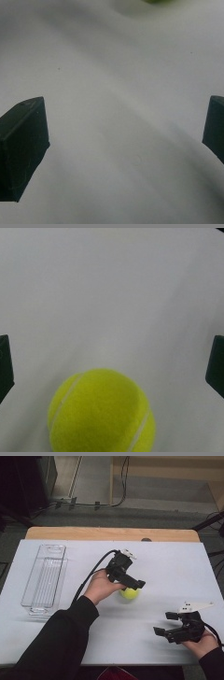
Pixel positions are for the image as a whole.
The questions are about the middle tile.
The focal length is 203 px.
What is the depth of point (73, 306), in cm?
20.5
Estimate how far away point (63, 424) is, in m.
0.105
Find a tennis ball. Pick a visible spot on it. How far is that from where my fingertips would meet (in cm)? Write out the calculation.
Where the fingertips would meet: at (106, 343), depth ≈ 11.2 cm
Tennis ball: at (102, 412), depth ≈ 10.2 cm
Forward = object depth - fingertip depth = 10.2 - 11.2 = -1.0 cm
Right of the fingertips ≈ -0.3 cm
Down from the fingertips ≈ 3.4 cm
Total distance = sqrt(forward^2 + right^2 + down^2) = sqrt((-1.0)^2 + (-0.3)^2 + 3.4^2) = 3.6 cm
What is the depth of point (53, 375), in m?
0.171
